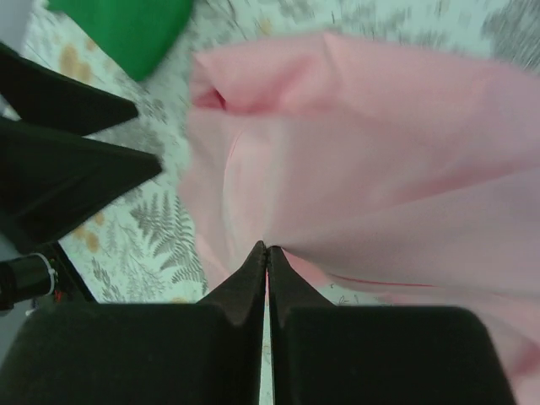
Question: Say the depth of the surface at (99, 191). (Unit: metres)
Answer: 0.185 m

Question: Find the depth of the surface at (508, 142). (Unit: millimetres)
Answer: 179 mm

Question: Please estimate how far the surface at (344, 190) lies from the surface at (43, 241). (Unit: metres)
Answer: 0.175 m

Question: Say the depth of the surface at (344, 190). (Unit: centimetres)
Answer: 21.4 cm

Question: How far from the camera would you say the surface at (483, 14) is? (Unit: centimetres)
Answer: 20.7 cm

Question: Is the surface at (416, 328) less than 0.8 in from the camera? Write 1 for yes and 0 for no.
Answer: 0

